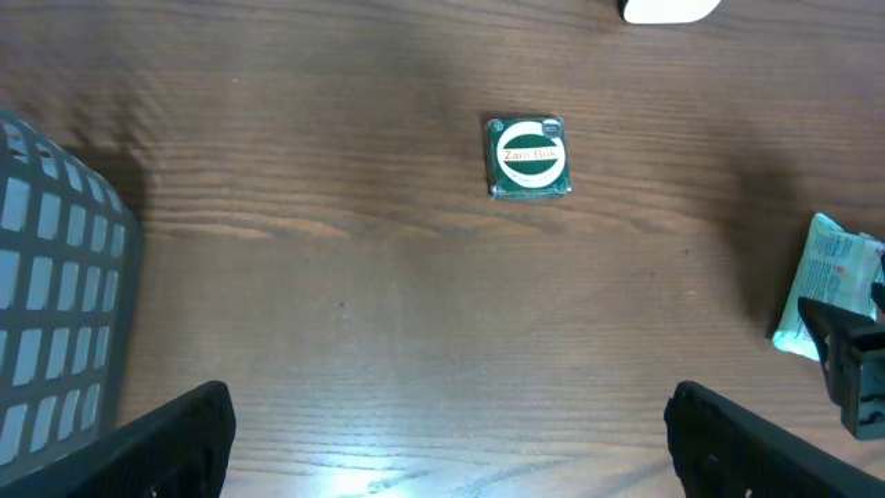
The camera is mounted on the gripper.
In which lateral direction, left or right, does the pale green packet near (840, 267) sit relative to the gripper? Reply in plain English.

The pale green packet near (840, 267) lies to the gripper's right.

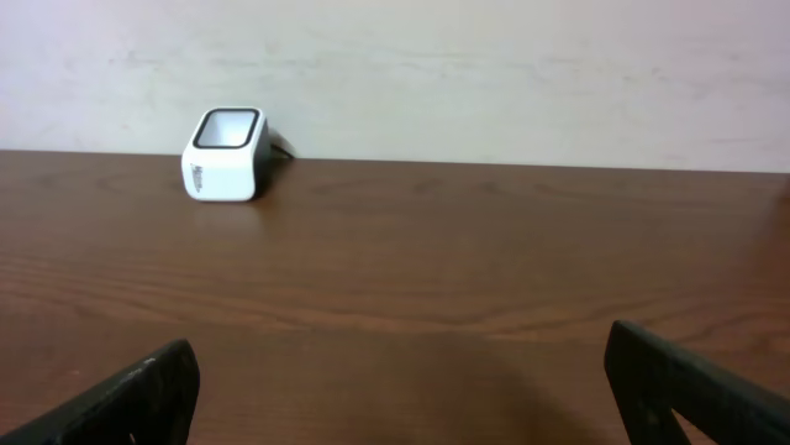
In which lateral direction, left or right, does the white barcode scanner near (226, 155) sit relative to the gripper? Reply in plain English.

The white barcode scanner near (226, 155) lies to the gripper's left.

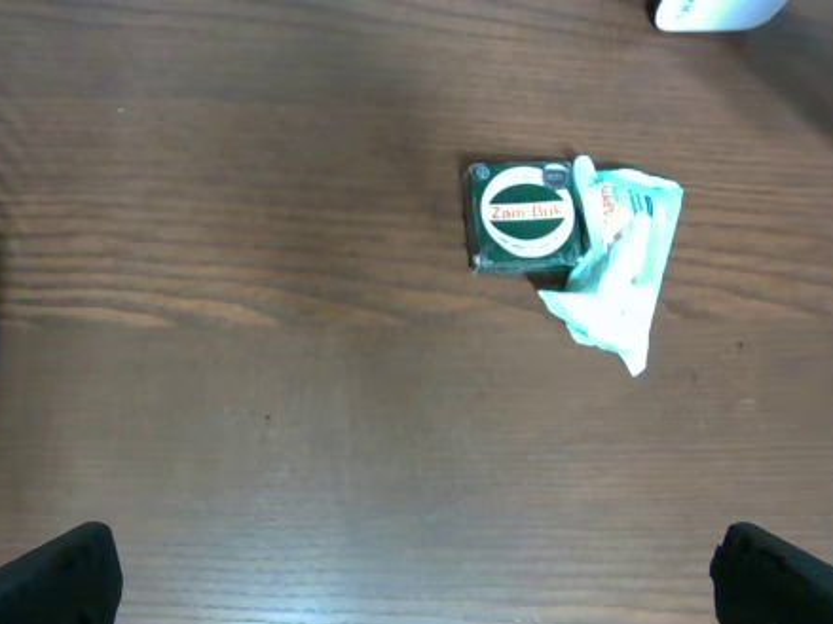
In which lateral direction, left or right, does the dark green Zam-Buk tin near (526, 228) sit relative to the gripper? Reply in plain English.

The dark green Zam-Buk tin near (526, 228) lies to the gripper's right.

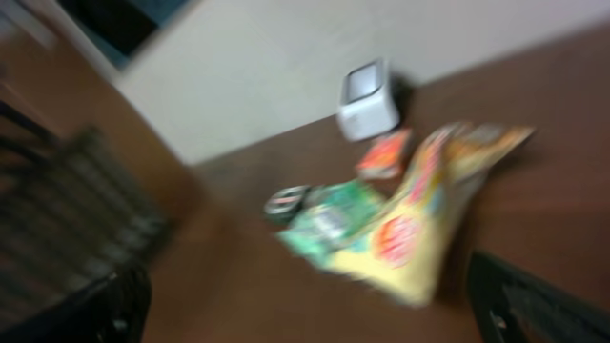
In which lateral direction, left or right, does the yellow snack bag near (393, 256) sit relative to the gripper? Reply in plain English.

The yellow snack bag near (393, 256) lies to the gripper's right.

